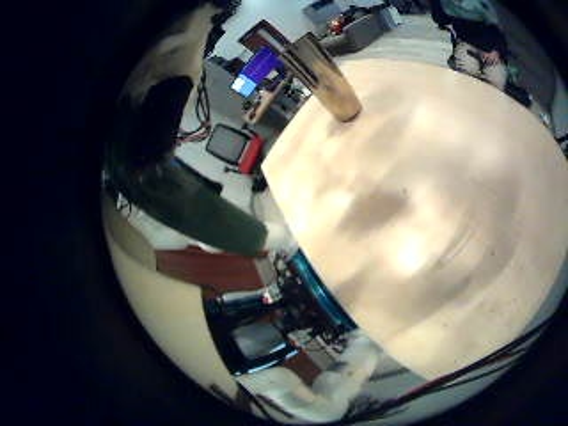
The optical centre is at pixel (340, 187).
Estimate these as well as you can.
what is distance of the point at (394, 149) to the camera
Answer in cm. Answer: About 31.1 centimetres
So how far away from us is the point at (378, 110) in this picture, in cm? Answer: About 36.6 centimetres
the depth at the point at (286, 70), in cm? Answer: About 111.2 centimetres
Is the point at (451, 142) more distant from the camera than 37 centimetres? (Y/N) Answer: N
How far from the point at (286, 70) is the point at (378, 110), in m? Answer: About 1.505 metres
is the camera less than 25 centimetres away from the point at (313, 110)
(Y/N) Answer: N
